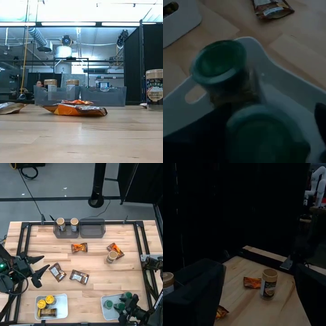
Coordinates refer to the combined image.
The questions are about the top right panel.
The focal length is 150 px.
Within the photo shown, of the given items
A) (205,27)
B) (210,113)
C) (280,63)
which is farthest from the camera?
(205,27)

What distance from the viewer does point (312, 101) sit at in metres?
0.146

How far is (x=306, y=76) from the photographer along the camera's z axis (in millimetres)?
211

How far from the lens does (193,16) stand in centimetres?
34.2

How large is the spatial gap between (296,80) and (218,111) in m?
0.085

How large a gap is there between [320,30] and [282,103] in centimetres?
16.3

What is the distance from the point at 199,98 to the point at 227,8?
28.6 centimetres

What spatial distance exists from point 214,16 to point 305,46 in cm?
24.1

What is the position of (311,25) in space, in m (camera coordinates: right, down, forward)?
(0.125, -0.105, 0.263)

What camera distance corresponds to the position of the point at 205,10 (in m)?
0.396

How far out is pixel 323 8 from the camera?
278 millimetres

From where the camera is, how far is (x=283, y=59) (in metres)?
0.240

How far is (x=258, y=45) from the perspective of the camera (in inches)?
5.98

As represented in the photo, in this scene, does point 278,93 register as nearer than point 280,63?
Yes

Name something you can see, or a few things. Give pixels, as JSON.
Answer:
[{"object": "green-lid jar", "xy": [265, 135]}]

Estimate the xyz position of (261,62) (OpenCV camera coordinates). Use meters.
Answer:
(0.020, -0.021, 0.165)

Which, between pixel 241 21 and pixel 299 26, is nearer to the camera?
pixel 299 26

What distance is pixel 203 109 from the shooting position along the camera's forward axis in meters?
0.177
